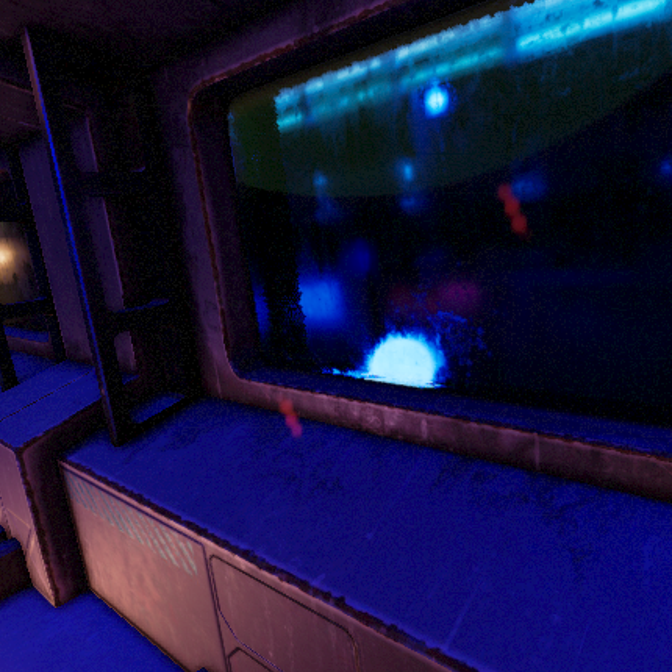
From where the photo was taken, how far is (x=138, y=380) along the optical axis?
254 centimetres

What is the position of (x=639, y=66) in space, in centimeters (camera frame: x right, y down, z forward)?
(71, -63, 109)

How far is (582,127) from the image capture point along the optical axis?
1202 mm

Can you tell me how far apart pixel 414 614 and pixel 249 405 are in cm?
126

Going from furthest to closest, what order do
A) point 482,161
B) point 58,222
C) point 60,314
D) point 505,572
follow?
1. point 60,314
2. point 58,222
3. point 482,161
4. point 505,572

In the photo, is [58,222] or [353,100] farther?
[58,222]

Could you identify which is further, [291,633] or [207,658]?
[207,658]

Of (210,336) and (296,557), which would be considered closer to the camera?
(296,557)

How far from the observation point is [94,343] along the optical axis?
2.11 meters

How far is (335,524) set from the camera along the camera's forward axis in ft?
4.59

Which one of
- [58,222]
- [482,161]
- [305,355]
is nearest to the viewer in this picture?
[482,161]

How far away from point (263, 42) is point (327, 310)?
94cm

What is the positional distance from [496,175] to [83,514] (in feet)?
6.94

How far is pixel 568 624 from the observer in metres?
0.95

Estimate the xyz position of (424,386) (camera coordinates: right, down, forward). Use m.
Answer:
(0.32, 0.18, 1.74)

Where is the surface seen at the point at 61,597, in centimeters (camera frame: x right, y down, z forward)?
(-119, 115, 236)

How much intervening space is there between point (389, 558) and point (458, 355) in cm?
67

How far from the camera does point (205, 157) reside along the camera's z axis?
207 cm

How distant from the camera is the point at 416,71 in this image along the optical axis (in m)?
1.48

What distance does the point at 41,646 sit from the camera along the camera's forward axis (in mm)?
2139

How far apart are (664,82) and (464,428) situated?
101 centimetres

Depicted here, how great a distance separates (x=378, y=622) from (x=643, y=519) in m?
0.64

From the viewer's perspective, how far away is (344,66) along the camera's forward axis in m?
1.66
